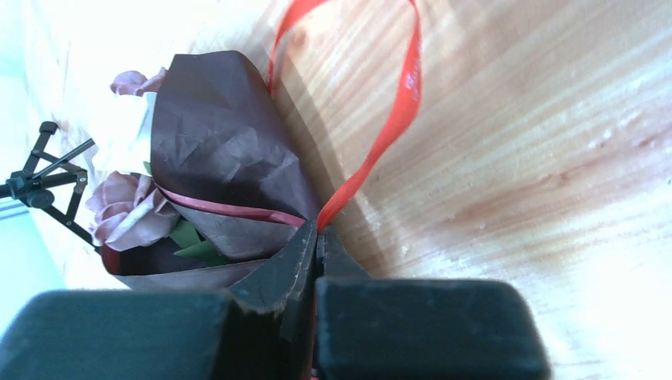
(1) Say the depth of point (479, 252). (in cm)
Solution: 13.8
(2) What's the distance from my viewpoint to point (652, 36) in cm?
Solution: 9.2
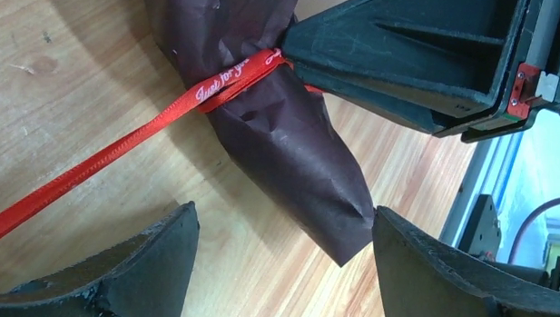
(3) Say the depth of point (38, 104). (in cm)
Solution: 11.7
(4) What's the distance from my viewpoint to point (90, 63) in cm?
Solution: 12.8
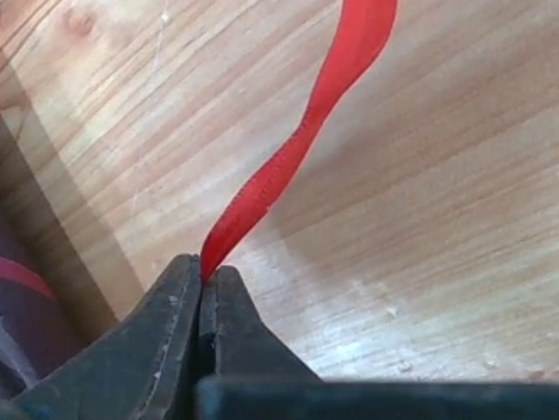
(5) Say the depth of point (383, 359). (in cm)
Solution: 15.6
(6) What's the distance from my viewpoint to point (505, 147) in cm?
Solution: 13.3
